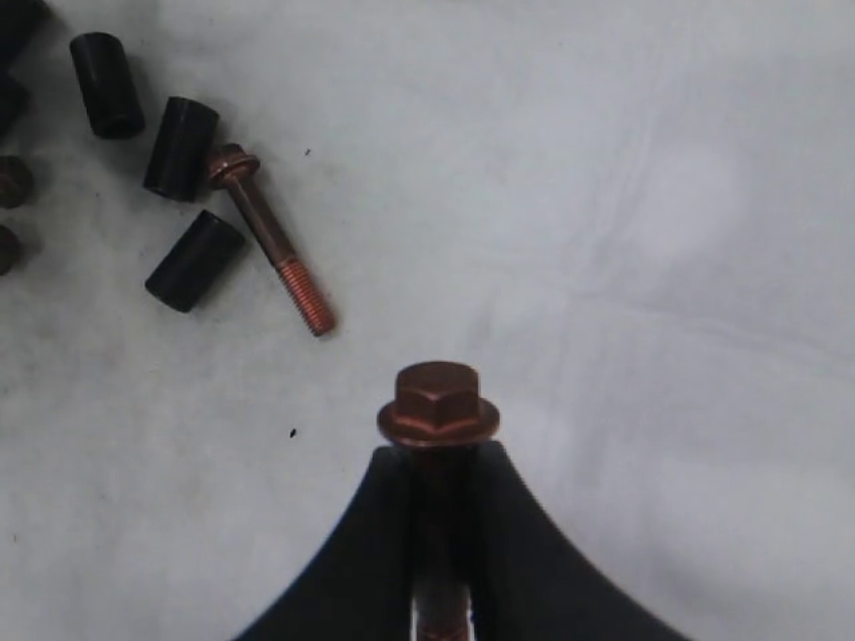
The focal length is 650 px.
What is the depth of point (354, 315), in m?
0.232
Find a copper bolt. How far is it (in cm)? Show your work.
Pixel: (233, 167)
Opposite edges: (218, 148), (335, 318)
Size in the image = sqrt((335 - 218)^2 + (318 - 148)^2) = 206 px
True size: about 7.0 cm
Depth = focal length * true size / size in the image = 650 * 7.0 / 206 = 22.1 cm
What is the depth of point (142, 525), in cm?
22.9
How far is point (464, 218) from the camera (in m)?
0.233
